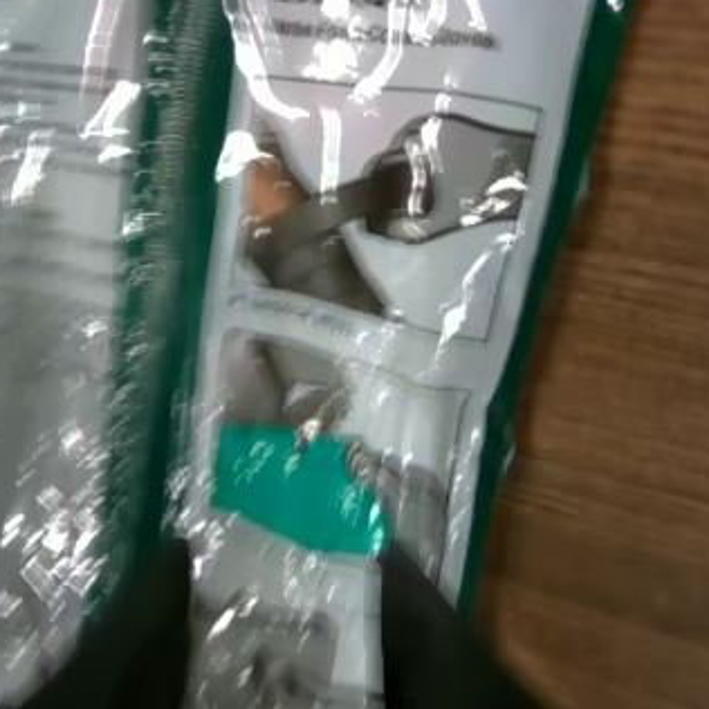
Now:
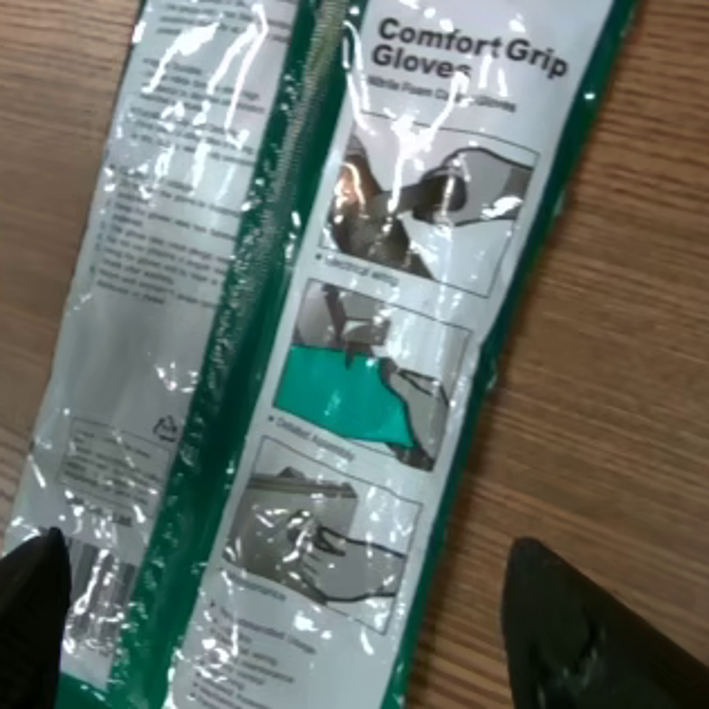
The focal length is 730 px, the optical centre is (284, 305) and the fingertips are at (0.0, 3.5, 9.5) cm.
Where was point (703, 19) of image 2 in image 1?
out of view
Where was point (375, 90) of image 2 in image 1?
[278, 41]
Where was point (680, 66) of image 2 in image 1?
out of view
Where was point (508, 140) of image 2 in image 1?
[491, 95]
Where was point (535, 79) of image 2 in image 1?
out of view
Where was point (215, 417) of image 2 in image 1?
[134, 528]
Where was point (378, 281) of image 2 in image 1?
[326, 326]
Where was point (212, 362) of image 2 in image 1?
[117, 457]
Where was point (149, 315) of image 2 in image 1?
[27, 395]
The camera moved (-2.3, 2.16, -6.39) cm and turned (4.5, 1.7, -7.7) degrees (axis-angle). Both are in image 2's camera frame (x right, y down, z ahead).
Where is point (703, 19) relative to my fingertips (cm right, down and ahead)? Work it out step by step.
Match in image 1: out of view, so can't triangulate
Depth by eye ≈ 17.9 cm
Right of the camera ≈ 10.4 cm
Down from the camera ≈ -7.1 cm
Offset = (right, down, depth) − fingertips = (10.4, -7.1, 17.9) − (0.0, 3.5, 9.5) = (10.4, -10.6, 8.4) cm
Would closing now pinch that exact spot? no
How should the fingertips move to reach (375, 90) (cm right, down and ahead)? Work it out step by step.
Match in image 1: (278, 41)
Lens distortion: small
With the camera's turn undone = (278, 41) rotated by (-4.5, -1.7, 7.7) degrees = (288, 104)
Shift in x = 288 − 375 = -87 px
Pixels from centre = 288 − 284 = 4 px
Depth = (focal length × move right − pixels from centre × move ahead) ÷ shift = (730 × (-2.3) − 4 × (-6.39)) ÷ (-87) = (-1679 − (-25.56)) ÷ (-87) = -1653.44 ÷ (-87) = 19.0 cm
Right of the camera = (x − centre x) × depth ÷ focal length = (375 − 284) × 19.0 ÷ 730 = 2.4 cm
Down from the camera = (y − centre y) × depth ÷ focal length = (90 − 305) × 19.0 ÷ 730 = -5.6 cm
Offset = (right, down, depth) − fingertips = (2.4, -5.6, 19.0) − (0.0, 3.5, 9.5) = (2.4, -9.1, 9.5) cm
Would closing now pinch that exact spot? no
